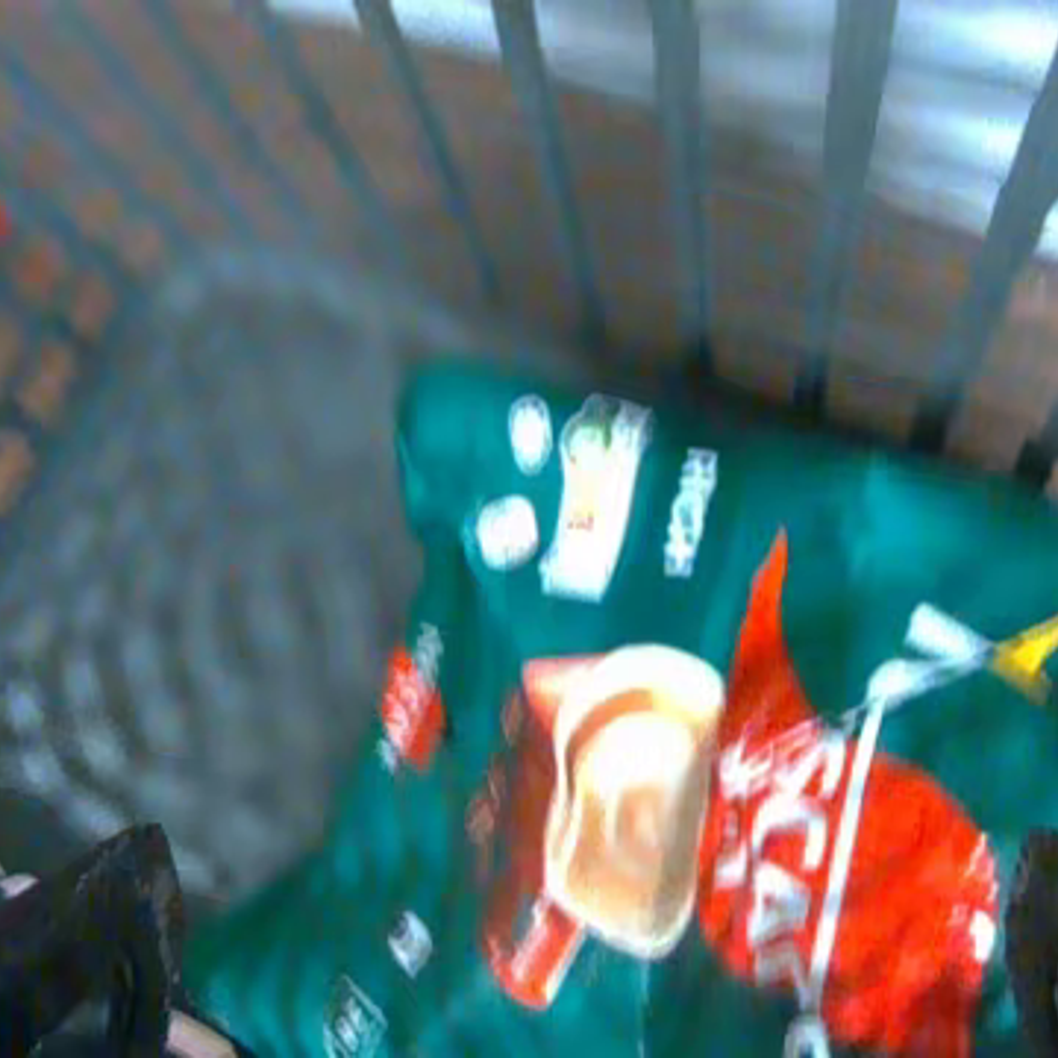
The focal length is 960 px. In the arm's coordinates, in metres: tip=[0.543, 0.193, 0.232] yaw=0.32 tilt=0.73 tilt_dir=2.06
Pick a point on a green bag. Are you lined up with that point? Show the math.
Green bag: at (727, 753)
Spot straight below the gripper: (682, 840)
Offset right in the picture ≈ 0.009 m
Offset up in the picture ≈ 0.019 m
Picture right, in the arm's axes = (cos(yaw), sin(yaw)) = (cos(0.32), sin(0.32)) = (0.949, 0.315)
Picture up, in the arm's axes = (-sin(yaw), cos(yaw)) = (-0.315, 0.949)
Move = offset right × picture right + offset up × picture up = 0.009 × (0.949, 0.315) + 0.019 × (-0.315, 0.949) = (0.003, 0.021) m
New position = tip + move = (0.543, 0.193) + (0.003, 0.021) = (0.546, 0.214) m
Distance to move = √(0.003² + 0.021²) = 0.021 m
Lined up (within 0.02 m)? 0.021 ≥ 0.02, so no
